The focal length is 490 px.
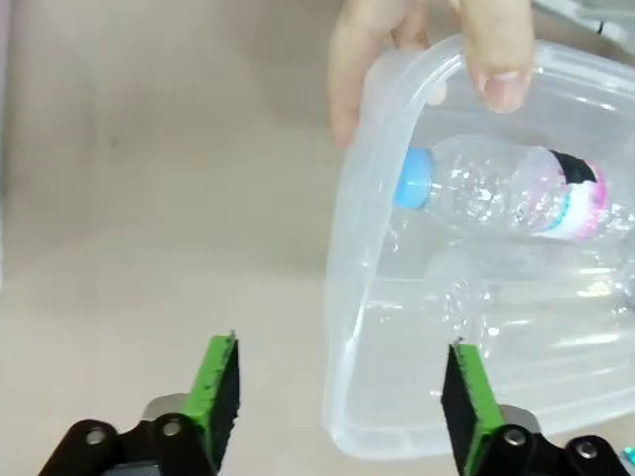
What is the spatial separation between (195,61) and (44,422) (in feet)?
1.237

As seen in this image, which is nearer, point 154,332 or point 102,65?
point 102,65

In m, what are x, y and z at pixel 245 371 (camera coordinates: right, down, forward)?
(-0.068, 0.126, 0.452)

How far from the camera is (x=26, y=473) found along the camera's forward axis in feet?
1.455

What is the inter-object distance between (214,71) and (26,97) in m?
0.147

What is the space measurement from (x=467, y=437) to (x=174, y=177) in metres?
0.310

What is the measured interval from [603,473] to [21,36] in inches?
16.00

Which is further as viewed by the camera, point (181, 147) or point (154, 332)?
point (154, 332)

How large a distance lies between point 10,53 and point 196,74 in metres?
0.148

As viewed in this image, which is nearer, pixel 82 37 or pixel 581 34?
pixel 82 37

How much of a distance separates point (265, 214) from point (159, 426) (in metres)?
0.303

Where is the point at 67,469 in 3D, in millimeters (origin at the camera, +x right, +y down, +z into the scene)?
(-52, 48, 86)

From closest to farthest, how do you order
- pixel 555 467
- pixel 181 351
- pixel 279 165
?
1. pixel 555 467
2. pixel 279 165
3. pixel 181 351

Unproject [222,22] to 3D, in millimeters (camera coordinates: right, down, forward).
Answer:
(-69, -158, 333)

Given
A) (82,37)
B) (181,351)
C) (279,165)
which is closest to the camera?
(82,37)

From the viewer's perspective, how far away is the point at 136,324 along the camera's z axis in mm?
409

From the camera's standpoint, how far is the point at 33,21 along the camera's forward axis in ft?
0.976

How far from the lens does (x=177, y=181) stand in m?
0.372

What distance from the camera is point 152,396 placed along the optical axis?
0.439 meters

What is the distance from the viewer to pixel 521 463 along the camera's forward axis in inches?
3.60

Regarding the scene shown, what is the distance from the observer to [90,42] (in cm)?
31.6

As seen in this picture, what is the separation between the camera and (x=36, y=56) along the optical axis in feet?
1.011

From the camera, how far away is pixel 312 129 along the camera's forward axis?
380 mm
